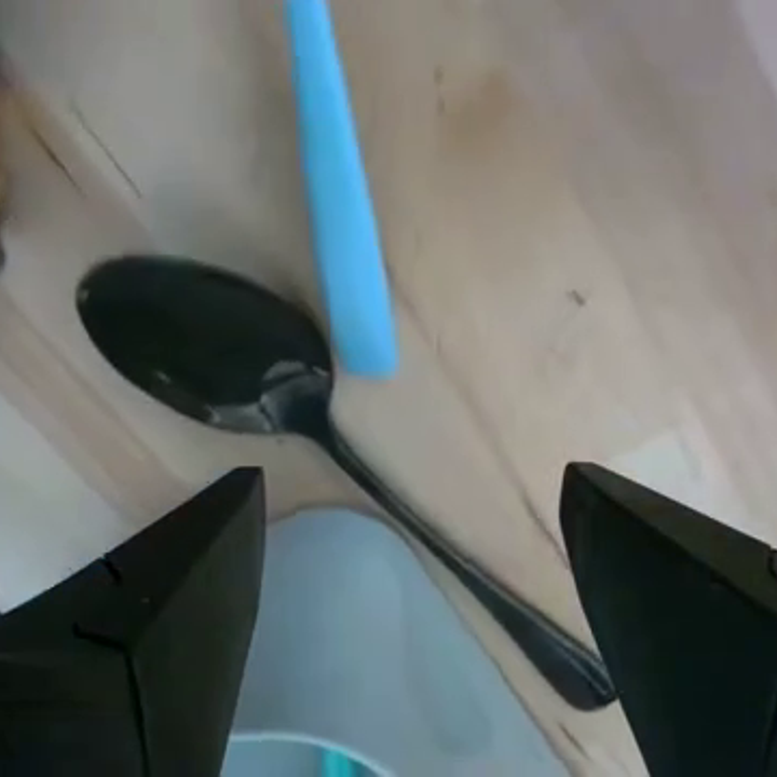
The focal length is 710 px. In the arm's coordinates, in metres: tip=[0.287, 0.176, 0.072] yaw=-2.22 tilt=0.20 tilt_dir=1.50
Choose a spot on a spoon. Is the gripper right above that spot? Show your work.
Spoon: at (223, 352)
Going straight down, the gripper lands at: (456, 323)
Offset right in the picture ≈ -0.057 m
Offset up in the picture ≈ -0.007 m
Picture right, in the arm's axes = (cos(yaw), sin(yaw)) = (cos(-2.22), sin(-2.22)) = (-0.605, -0.797)
Picture up, in the arm's axes = (-sin(yaw), cos(yaw)) = (0.797, -0.605)
Move = offset right * picture right + offset up * picture up = -0.057 * (-0.605, -0.797) + (-0.007) * (0.797, -0.605) = (0.029, 0.050) m
Target = tip + move = (0.287, 0.176) + (0.029, 0.050) = (0.316, 0.226) m
Distance to move = sqrt(0.029^2 + 0.050^2) = 0.058 m
Lined up (within 0.02 m)? 0.058 >= 0.02, so no
